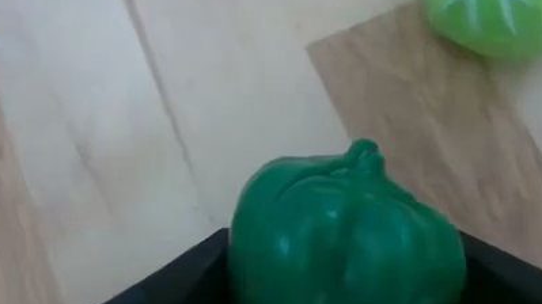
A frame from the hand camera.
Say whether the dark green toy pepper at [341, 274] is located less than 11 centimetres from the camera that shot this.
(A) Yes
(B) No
(A)
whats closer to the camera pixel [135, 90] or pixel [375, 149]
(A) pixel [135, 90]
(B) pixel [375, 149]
(B)
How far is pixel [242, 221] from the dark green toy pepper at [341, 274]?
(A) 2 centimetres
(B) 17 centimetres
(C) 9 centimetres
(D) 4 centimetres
(A)
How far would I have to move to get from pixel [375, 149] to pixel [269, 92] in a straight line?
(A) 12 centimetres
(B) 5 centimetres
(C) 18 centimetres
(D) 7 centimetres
(B)
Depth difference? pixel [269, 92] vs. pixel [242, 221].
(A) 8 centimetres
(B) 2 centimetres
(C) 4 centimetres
(C)
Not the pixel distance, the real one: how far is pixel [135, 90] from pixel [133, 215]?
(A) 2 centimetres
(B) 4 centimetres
(B)
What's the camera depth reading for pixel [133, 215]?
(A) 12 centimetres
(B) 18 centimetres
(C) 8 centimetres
(A)
